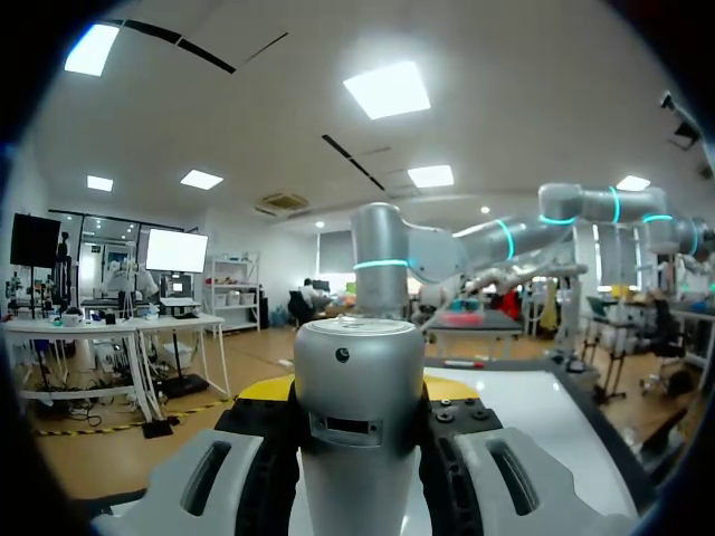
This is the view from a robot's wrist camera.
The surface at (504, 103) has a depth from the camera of 4.7 ft.
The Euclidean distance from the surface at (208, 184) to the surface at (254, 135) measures 5.2 ft.
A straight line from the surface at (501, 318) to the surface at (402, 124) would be 6.9 ft long.
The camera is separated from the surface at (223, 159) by 8.0 ft.
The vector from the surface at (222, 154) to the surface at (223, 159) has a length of 0.4 ft.
